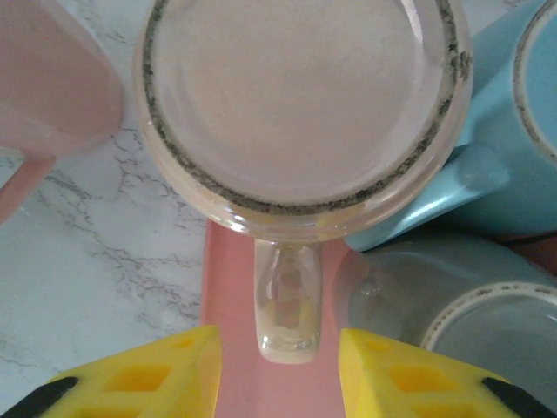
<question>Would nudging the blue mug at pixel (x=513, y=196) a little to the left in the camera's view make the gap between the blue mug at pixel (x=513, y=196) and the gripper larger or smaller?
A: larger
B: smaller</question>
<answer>B</answer>
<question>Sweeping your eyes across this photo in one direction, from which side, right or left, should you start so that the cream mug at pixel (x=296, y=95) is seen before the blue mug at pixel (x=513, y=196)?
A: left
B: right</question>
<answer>A</answer>
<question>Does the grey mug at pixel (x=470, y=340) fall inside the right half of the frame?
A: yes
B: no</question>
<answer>A</answer>
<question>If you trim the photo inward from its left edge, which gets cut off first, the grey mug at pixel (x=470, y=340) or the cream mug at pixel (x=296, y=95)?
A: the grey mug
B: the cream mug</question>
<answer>B</answer>
